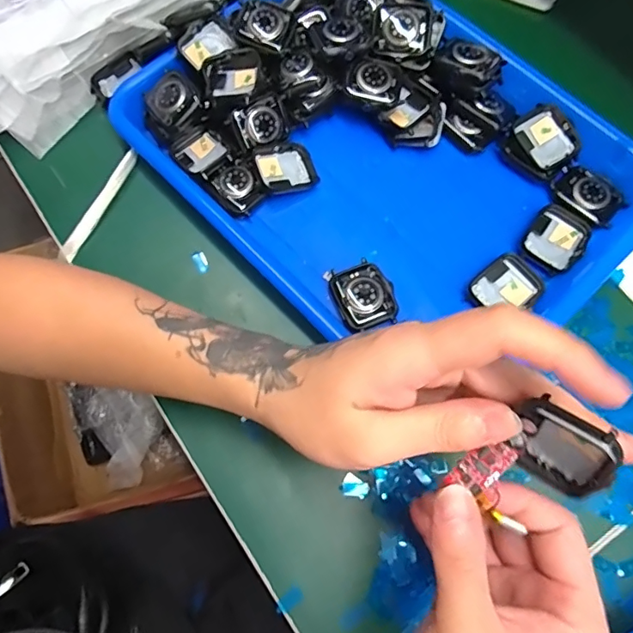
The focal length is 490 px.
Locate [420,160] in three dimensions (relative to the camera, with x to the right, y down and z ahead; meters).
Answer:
(0.076, -0.115, 0.368)

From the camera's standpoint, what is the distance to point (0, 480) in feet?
2.857

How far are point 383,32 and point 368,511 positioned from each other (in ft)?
1.077

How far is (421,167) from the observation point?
1.205 feet

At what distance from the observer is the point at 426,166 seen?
36.8 centimetres

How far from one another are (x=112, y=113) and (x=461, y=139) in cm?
25.8

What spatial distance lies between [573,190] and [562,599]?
0.266m

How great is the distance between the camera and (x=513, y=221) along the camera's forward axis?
1.159 feet

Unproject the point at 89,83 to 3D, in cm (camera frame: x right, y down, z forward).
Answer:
(-17.9, -18.4, 37.7)

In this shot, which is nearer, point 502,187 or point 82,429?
point 502,187

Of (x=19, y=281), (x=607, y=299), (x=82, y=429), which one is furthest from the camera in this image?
(x=82, y=429)

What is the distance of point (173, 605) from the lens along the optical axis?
1.330 ft

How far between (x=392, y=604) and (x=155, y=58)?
40.0 centimetres

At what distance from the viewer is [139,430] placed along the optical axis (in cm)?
93.3

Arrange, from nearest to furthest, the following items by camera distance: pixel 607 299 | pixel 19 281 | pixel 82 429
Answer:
pixel 19 281, pixel 607 299, pixel 82 429

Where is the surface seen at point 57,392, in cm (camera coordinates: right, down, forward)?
(-52.2, 15.2, 95.4)

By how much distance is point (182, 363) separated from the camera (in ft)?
0.813

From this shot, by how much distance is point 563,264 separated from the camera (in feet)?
1.130

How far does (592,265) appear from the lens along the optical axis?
0.330 meters

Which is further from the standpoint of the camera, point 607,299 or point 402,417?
point 607,299

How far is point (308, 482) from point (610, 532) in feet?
0.593

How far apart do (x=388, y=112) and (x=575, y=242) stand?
0.159 metres

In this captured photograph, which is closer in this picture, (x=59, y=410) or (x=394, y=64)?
(x=394, y=64)
